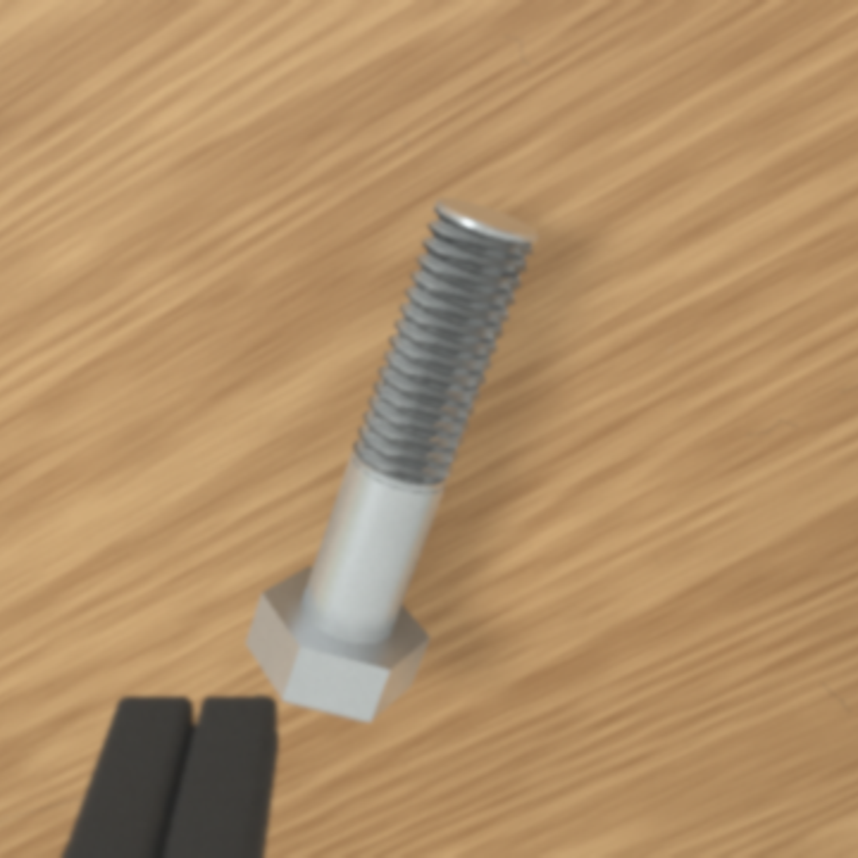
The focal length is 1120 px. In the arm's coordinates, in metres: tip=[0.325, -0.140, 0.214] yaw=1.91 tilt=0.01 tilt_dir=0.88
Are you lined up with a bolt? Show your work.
Bolt: pixel (396, 477)
Going straight down, the gripper lands at: (285, 342)
Gap right in the picture ≈ 0.022 m
Gap up in the picture ≈ -0.018 m
Picture right, in the arm's axes = (cos(yaw), sin(yaw)) = (cos(1.91), sin(1.91)) = (-0.333, 0.943)
Picture up, in the arm's axes = (-sin(yaw), cos(yaw)) = (-0.943, -0.333)
Move = gap right × picture right + gap up × picture up = 0.022 × (-0.333, 0.943) + (-0.018) × (-0.943, -0.333) = (0.010, 0.027) m
Target = tip + move = (0.325, -0.140) + (0.010, 0.027) = (0.335, -0.113) m
Distance to move = √(0.010² + 0.027²) = 0.029 m
Lined up (within 0.02 m)? 0.029 ≥ 0.02, so no
